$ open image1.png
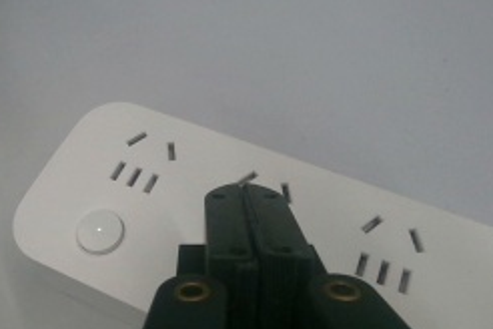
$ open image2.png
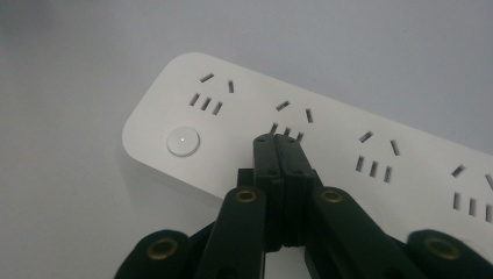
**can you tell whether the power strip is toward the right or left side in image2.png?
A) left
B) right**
B

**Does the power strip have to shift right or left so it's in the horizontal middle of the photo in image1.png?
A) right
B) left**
B

